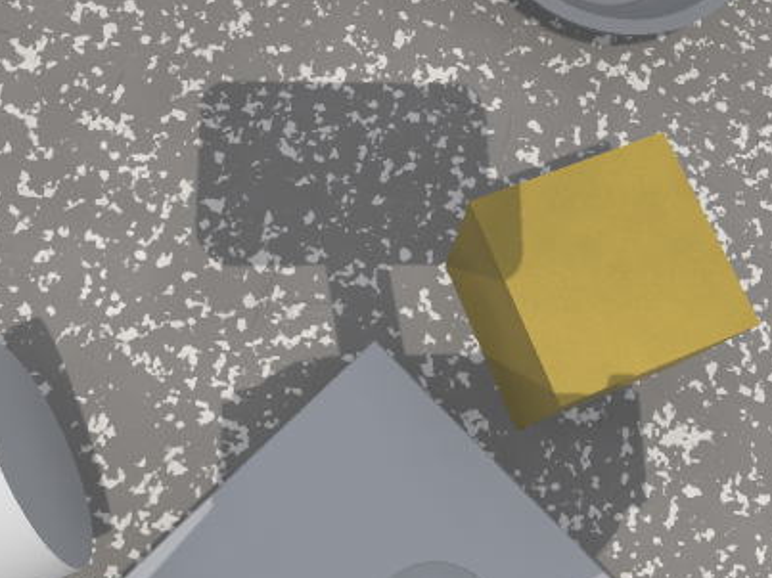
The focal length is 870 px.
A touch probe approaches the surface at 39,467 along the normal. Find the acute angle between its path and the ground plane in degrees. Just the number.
0
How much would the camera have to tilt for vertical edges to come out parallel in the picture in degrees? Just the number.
74
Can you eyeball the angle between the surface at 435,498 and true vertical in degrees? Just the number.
90
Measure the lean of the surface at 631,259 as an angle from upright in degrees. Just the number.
90
